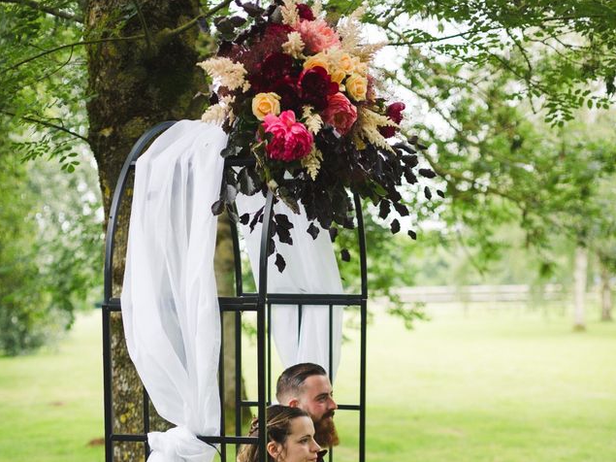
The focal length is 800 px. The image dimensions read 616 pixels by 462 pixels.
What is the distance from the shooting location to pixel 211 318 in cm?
238

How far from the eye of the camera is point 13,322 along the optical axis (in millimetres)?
17902

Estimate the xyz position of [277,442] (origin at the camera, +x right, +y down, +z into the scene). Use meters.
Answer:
(-0.10, 0.72, 2.73)

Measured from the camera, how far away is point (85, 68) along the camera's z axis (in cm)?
428

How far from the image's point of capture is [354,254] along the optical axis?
7532mm

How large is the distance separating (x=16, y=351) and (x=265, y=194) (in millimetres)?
17586

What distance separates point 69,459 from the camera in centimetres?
831

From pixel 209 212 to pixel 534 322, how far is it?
23.7 m

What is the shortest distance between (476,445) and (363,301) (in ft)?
20.3

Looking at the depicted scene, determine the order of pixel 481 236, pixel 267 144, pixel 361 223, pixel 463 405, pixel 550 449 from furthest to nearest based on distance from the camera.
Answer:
1. pixel 463 405
2. pixel 550 449
3. pixel 481 236
4. pixel 361 223
5. pixel 267 144

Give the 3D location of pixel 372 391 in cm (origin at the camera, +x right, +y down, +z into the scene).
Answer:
(107, 263, 1316)

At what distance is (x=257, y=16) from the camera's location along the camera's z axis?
2.47m

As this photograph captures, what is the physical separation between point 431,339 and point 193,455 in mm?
18864

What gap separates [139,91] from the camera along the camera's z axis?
3699 millimetres

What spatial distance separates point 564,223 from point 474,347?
12.2 metres

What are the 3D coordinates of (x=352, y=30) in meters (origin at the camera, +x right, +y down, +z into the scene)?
(0.14, -0.64, 2.55)

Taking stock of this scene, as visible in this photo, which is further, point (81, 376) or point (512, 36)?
point (81, 376)

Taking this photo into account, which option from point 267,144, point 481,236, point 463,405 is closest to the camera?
point 267,144

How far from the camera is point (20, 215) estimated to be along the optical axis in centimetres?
909

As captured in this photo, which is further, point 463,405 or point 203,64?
point 463,405

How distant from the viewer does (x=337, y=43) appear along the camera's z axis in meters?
2.47

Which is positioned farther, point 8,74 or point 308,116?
point 8,74

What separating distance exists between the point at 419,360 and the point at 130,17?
13.9 m
